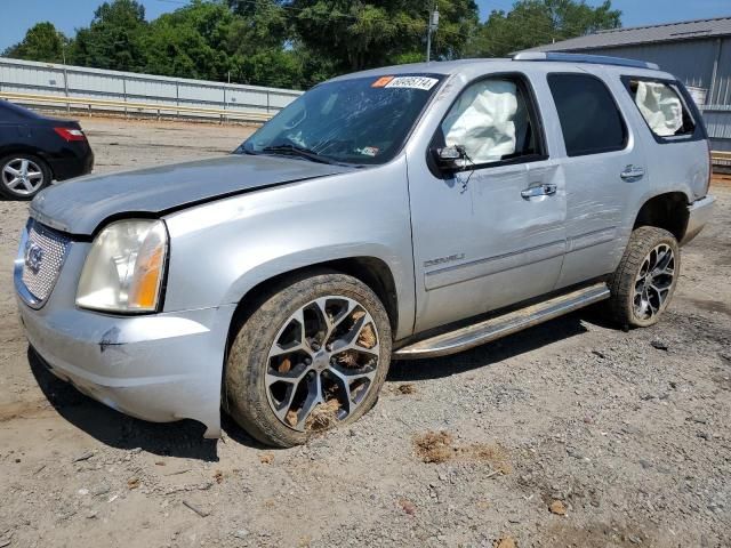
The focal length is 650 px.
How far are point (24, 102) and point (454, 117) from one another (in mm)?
28374

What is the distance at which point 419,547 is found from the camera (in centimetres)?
249

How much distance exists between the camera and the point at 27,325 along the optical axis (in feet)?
10.1

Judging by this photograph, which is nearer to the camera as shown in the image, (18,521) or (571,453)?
(18,521)

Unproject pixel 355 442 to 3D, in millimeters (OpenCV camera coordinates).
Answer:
(-48, 829, 3178)

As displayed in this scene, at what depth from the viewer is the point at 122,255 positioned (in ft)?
8.76

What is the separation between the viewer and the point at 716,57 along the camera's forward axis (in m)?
26.4

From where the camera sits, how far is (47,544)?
2420 millimetres

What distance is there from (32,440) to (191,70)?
238 feet

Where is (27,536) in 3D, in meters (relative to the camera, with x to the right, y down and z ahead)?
(-1.28, 0.99, 2.45)

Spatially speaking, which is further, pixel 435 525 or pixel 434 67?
pixel 434 67

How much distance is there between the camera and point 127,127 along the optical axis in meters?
24.2

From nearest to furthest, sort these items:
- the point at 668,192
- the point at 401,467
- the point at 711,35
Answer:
the point at 401,467
the point at 668,192
the point at 711,35

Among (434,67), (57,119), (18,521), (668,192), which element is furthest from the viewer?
(57,119)

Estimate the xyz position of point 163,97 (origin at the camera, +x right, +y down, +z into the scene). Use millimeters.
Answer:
(-10336, -9047, 33125)

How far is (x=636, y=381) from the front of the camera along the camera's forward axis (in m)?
4.06

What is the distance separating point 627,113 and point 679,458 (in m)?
2.50

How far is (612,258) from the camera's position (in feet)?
15.0

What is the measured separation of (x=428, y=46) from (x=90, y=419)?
3514 centimetres

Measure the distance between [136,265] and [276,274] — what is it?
0.59 m

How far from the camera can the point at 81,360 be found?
2676 mm

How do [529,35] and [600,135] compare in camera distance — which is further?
[529,35]

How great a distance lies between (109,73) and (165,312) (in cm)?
3299
